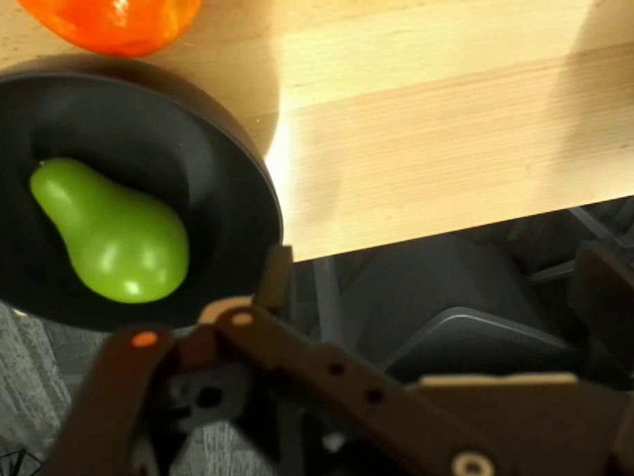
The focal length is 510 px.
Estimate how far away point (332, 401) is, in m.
0.082
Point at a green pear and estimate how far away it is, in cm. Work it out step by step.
Pixel: (121, 237)
Opposite edges: (81, 281), (127, 187)
Span in pixels = sqrt((127 - 81)^2 + (281 - 187)^2) = 105 px
Actual span: about 5.3 cm
Depth = focal length * actual span / span in pixels = 510 * 5.3 / 105 = 25.7 cm
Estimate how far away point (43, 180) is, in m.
0.252
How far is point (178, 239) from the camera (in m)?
0.271
